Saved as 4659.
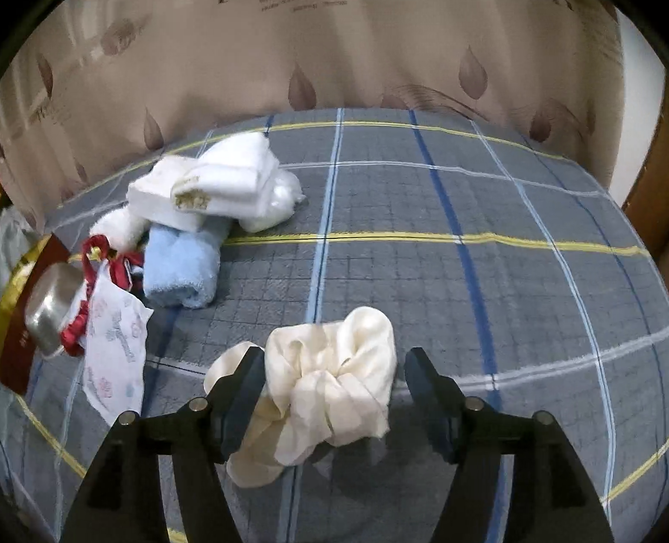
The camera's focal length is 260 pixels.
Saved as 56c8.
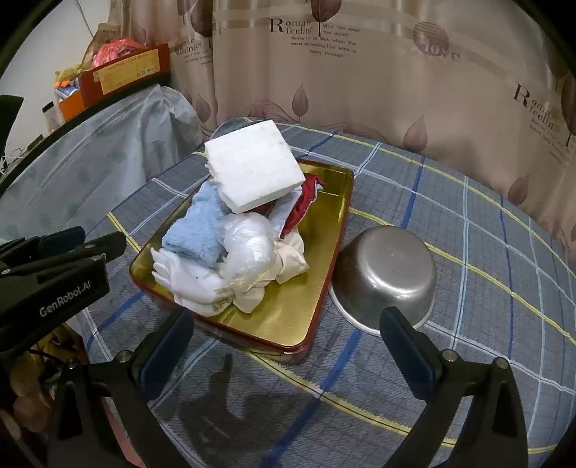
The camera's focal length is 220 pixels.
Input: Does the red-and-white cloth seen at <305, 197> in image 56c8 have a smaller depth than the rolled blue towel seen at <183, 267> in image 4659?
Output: no
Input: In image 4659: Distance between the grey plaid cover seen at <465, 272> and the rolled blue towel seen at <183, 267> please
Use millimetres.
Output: 192
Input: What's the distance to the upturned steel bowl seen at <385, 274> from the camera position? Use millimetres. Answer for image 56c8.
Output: 180
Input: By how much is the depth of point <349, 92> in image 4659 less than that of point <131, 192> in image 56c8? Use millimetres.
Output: 302
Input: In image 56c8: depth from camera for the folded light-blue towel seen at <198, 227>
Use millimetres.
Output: 197
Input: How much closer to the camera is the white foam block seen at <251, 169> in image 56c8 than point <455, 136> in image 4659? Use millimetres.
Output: 122
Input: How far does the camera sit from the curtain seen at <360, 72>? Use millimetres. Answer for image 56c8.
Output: 341
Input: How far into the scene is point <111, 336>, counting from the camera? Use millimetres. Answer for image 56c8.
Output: 164
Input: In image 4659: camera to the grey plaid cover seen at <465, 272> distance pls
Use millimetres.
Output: 169
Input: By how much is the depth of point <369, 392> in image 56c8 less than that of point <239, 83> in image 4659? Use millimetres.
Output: 166
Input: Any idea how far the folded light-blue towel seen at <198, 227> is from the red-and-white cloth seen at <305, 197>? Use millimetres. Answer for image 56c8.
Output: 112
